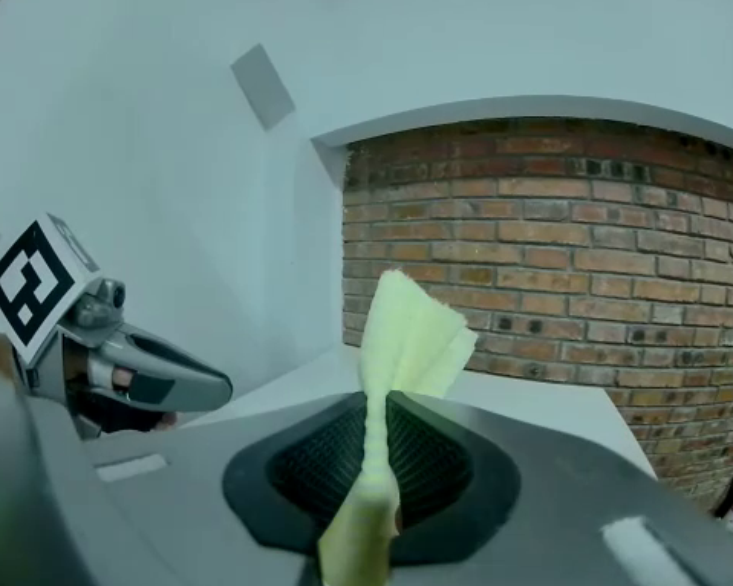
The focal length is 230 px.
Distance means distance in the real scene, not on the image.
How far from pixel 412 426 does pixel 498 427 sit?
0.033 metres

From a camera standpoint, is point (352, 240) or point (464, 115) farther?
point (352, 240)

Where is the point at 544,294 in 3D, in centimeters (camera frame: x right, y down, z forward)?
(43.7, 0.8, 47.8)

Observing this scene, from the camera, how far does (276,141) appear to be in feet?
1.897

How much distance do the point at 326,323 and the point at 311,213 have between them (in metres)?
0.347

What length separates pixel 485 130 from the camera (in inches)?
18.99

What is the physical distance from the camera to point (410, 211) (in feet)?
2.046

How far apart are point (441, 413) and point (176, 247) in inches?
24.13

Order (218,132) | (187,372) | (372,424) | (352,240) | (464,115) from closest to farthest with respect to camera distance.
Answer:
1. (372,424)
2. (187,372)
3. (464,115)
4. (218,132)
5. (352,240)

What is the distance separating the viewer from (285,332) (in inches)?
26.44

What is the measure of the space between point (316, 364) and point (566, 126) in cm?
94.2

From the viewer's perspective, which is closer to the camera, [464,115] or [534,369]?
[464,115]

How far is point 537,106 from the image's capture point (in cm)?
33.5

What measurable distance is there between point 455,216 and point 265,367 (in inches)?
26.53

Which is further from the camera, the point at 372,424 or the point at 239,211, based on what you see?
the point at 239,211

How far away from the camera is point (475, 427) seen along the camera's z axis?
0.067m

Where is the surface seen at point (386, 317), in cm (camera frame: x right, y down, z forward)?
(1.1, 1.3, 12.3)

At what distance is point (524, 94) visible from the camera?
0.312m

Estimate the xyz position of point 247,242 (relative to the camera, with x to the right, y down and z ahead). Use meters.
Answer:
(-0.333, -0.137, 0.594)

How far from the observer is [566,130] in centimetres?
37.9

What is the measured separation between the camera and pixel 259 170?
593 mm

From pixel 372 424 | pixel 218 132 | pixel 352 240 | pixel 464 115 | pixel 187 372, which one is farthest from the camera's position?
pixel 352 240

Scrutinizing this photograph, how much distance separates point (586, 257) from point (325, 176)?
76.1 cm
